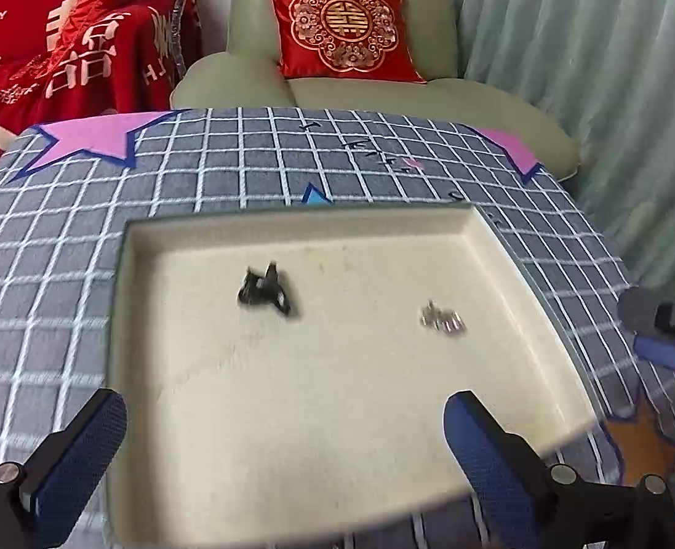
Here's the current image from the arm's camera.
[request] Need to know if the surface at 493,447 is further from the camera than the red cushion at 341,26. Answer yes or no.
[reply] no
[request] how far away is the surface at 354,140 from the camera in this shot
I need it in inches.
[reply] Close to 17.2 inches.
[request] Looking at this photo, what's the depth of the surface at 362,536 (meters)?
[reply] Around 0.161 meters.
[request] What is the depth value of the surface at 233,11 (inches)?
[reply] Somewhere near 37.3 inches.
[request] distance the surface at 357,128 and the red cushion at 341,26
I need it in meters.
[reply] It's about 0.643 meters.
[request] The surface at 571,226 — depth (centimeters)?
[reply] Roughly 42.0 centimeters.
